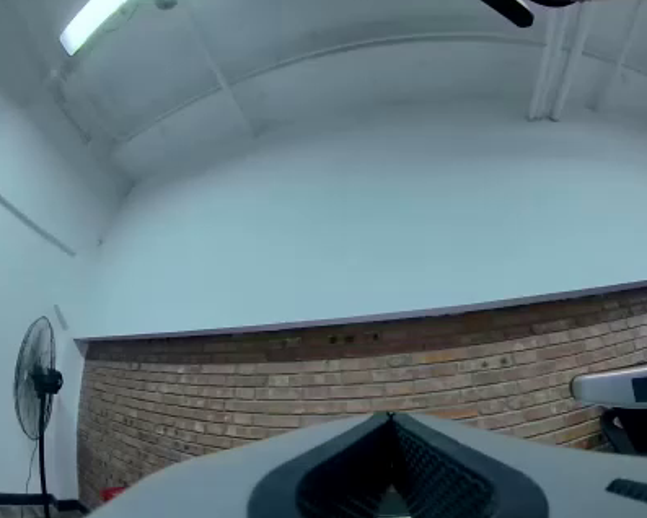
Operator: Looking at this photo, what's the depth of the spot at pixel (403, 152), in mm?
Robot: That's 1478mm.
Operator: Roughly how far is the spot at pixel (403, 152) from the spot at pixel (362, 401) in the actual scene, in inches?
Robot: Around 57.2in, point to point.
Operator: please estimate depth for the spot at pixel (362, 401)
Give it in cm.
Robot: The camera is 93.1cm from the spot at pixel (362, 401).
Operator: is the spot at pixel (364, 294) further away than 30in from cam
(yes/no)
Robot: Yes
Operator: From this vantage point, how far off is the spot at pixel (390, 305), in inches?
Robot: 38.3in from the camera.
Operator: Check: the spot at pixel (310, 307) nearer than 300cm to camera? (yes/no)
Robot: Yes
